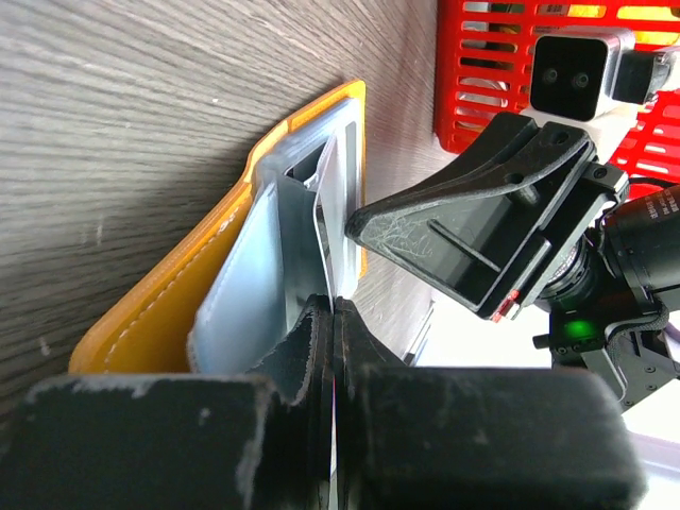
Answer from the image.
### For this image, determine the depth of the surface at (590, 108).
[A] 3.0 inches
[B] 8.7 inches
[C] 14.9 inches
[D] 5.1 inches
[B] 8.7 inches

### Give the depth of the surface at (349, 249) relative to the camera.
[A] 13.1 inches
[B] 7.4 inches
[B] 7.4 inches

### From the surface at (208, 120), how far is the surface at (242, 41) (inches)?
1.0 inches

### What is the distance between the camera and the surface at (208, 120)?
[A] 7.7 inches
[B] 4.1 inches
[B] 4.1 inches

